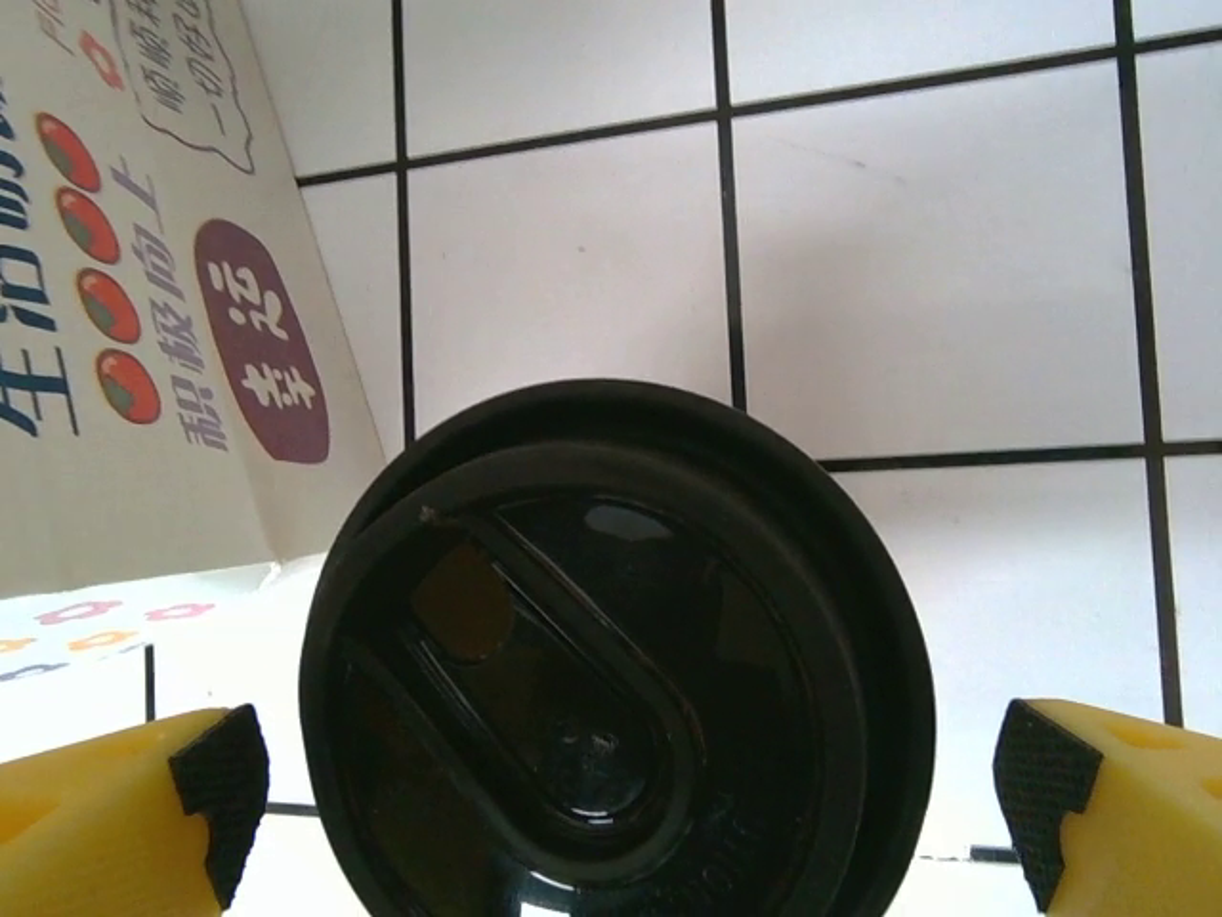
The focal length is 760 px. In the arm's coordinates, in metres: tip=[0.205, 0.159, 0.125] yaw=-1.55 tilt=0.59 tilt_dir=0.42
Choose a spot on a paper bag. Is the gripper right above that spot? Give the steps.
Paper bag: pixel (191, 507)
Spot straight below the gripper: (733, 623)
Error right in the image ~ -0.102 m
Error up in the image ~ 0.032 m
Image right, in the arm's axes = (cos(yaw), sin(yaw)) = (cos(-1.55), sin(-1.55)) = (0.021, -1.000)
Image up, in the arm's axes = (-sin(yaw), cos(yaw)) = (1.000, 0.021)
Move = error right * image right + error up * image up = -0.102 * (0.021, -1.000) + 0.032 * (1.000, 0.021) = (0.030, 0.103) m
Target = tip + move = (0.205, 0.159) + (0.030, 0.103) = (0.235, 0.262) m
Length of the move = sqrt(0.030**2 + 0.103**2) = 0.107 m
Lined up (within 0.02 m)? 0.107 >= 0.02, so no
